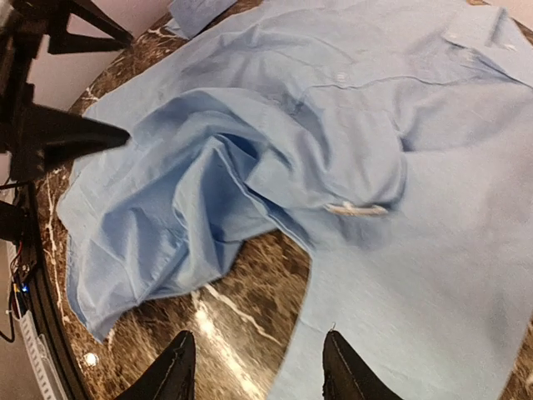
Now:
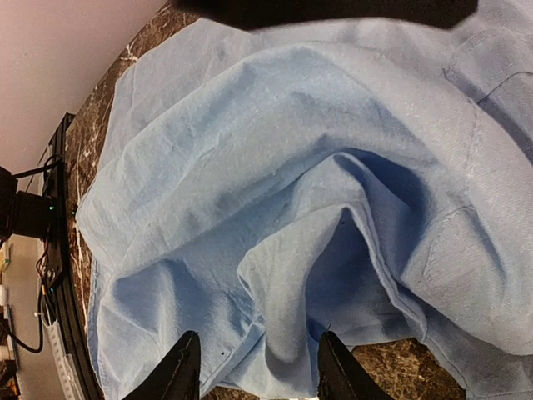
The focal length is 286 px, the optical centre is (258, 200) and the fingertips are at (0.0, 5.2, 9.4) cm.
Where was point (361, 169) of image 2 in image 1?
[225, 139]
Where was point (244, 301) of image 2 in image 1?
[177, 231]
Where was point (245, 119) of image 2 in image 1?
[175, 125]
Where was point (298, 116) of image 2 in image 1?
[197, 120]
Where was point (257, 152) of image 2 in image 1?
[180, 137]
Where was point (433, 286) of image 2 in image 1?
[262, 184]
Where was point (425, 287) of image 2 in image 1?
[259, 185]
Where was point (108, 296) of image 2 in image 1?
[97, 227]
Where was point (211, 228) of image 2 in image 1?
[159, 177]
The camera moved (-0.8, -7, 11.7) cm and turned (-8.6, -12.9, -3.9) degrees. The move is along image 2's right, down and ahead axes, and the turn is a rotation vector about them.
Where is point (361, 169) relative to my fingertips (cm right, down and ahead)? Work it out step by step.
In image 1: (225, 139)
Lens distortion: small
With the camera's turn undone = (225, 139) rotated by (8.6, 12.9, 3.9) degrees = (296, 92)
Parallax in y = 92 − 169 = -77 px
Pixels from centre = 92 − 200 = -108 px
Depth = (focal length × move down − pixels from centre × move ahead) / parallax = (286 × (-7) − (-108) × 11.7) / (-77) = (-2002 − (-1263.6)) / (-77) = -738.4 / (-77) = 9.6 cm
Right of the camera ≈ 3.6 cm
Down from the camera ≈ -1.1 cm
From the fingertips = (right, down, depth) − fingertips = (3.6, -1.1, 9.6) − (0.0, 5.2, 9.4) = (3.6, -6.3, 0.2) cm
Between the fingers? no
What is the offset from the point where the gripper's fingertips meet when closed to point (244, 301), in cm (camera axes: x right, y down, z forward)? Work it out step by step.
In image 1: (177, 231)
Lens distortion: small
With the camera's turn undone = (177, 231) rotated by (8.6, 12.9, 3.9) degrees = (243, 184)
Parallax in y = 184 − 301 = -117 px
Pixels from centre = 184 − 200 = -16 px
Depth = (focal length × move down − pixels from centre × move ahead) / parallax = (286 × (-7) − (-16) × 11.7) / (-117) = (-2002 − (-187.2)) / (-117) = -1814.8 / (-117) = 15.5 cm
Right of the camera ≈ -0.8 cm
Down from the camera ≈ 5.7 cm
From the fingertips = (right, down, depth) − fingertips = (-0.8, 5.7, 15.5) − (0.0, 5.2, 9.4) = (-0.8, 0.5, 6.1) cm
Between the fingers? no
